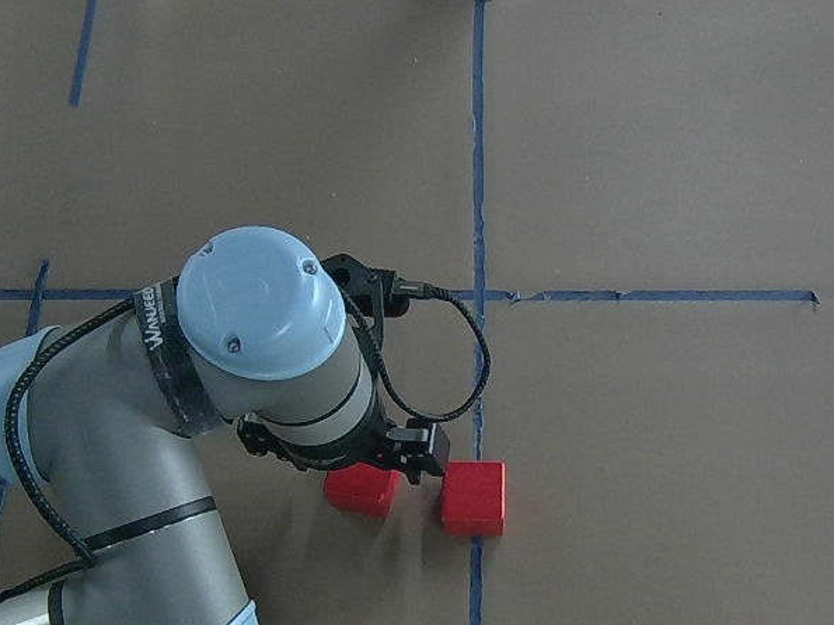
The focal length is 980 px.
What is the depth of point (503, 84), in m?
0.979
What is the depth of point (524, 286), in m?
0.899
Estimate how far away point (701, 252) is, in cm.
91.9
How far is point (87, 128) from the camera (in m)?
0.961
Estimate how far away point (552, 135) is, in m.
0.967
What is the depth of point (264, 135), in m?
0.961
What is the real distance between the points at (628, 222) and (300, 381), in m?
0.494
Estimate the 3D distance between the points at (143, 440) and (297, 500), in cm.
33.2
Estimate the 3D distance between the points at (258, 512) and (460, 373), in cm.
21.1
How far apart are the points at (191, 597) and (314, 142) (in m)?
0.579
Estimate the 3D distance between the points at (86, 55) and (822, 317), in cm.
76.6
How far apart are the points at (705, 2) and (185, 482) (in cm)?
78.6
